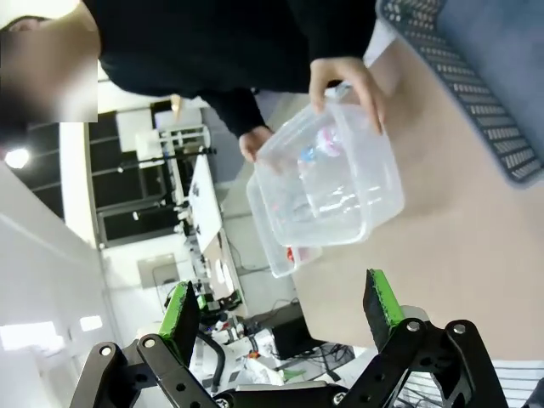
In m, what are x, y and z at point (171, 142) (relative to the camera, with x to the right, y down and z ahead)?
(-1.871, -1.261, 5.454)

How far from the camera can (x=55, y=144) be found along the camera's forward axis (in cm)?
547.7

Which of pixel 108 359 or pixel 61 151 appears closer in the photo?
pixel 108 359

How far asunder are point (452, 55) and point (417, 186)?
9.63 inches

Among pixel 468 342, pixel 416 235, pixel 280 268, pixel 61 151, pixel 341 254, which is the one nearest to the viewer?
pixel 468 342

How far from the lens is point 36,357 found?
2.050m

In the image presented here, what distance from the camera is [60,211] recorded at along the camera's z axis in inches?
210.54

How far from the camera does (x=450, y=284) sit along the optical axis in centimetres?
48.1

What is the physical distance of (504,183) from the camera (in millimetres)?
358

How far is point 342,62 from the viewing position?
1.381ft

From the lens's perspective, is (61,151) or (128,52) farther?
(61,151)

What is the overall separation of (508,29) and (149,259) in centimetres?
657.7

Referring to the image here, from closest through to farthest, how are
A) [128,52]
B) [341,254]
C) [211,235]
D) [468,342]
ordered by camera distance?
1. [468,342]
2. [128,52]
3. [341,254]
4. [211,235]

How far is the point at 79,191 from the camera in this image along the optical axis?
560.0 cm

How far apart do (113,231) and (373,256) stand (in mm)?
6315

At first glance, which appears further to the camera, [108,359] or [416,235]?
[416,235]

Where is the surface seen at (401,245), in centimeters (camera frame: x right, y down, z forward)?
(26.1, 7.0, 58.6)

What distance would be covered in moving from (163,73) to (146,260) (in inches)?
241.40

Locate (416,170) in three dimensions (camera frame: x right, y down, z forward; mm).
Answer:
(259, -72, 516)

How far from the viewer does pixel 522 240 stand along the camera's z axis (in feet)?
1.116

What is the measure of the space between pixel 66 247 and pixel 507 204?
4.855 meters

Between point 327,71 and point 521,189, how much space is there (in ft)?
1.037

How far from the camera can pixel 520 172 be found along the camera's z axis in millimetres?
256
